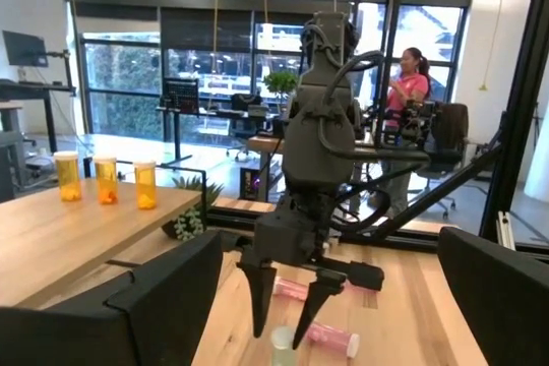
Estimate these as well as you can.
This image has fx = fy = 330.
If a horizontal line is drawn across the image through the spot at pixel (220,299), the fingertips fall above it.
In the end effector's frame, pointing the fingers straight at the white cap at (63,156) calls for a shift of 12.1 inches left and 1.9 inches down.
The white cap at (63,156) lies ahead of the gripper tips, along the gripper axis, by 11.7 inches.
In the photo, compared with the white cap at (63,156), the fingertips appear lower.
